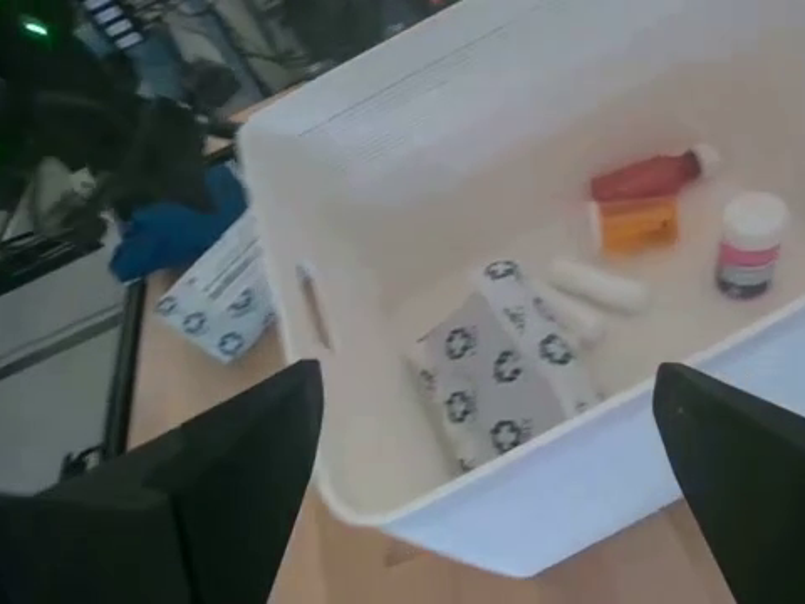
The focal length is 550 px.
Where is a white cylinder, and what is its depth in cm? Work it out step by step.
Location: (616, 292)
Endpoints: (550, 271), (648, 303)
Apparent size = √((648 − 550)² + (303 − 271)²) = 103 px
Real size ≈ 8.5 cm
Distance from the camera = focal length × real size / apparent size = 550 × 8.5 / 103 = 45.4 cm
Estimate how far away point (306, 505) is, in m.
0.42
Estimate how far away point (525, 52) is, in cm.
41.3
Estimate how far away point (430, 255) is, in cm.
51.4
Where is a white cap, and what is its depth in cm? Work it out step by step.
Location: (755, 215)
Endpoints: (756, 192), (756, 249)
Apparent size = 249 − 192 = 57 px
Real size ≈ 3.8 cm
Distance from the camera = focal length × real size / apparent size = 550 × 3.8 / 57 = 36.7 cm
